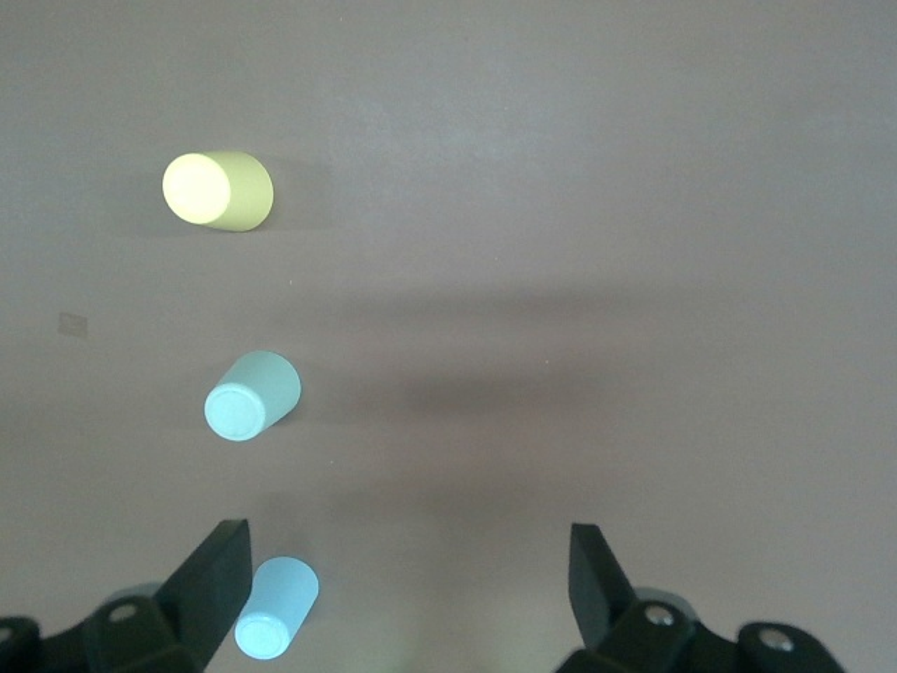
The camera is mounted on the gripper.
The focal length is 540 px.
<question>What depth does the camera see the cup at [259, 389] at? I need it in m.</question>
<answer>0.494 meters</answer>
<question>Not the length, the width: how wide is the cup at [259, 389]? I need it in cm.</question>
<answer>6.6 centimeters</answer>
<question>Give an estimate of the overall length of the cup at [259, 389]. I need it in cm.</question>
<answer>10.0 centimeters</answer>
